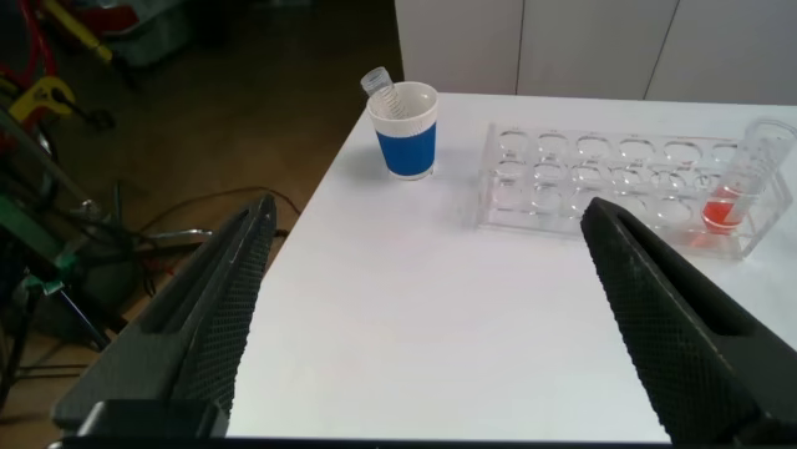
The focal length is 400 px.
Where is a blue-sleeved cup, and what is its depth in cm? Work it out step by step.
Location: (405, 135)
Edges: (402, 82), (402, 178)
Apparent span = 178 - 82 = 96 px
Physical span ≈ 10.9 cm
Distance = focal length * physical span / apparent span = 400 * 10.9 / 96 = 45.4 cm
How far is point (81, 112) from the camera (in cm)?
223.1
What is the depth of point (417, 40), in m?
1.16
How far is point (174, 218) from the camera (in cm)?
171.3
